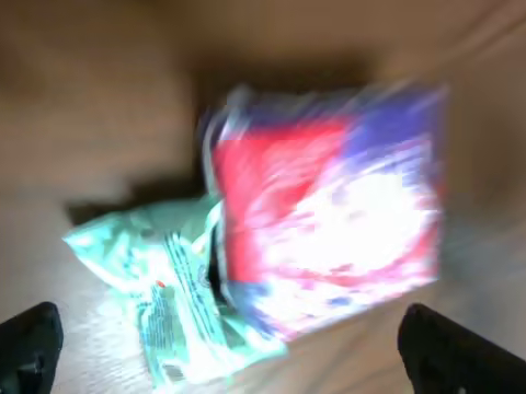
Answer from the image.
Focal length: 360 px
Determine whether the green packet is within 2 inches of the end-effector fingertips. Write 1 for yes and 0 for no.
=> 0
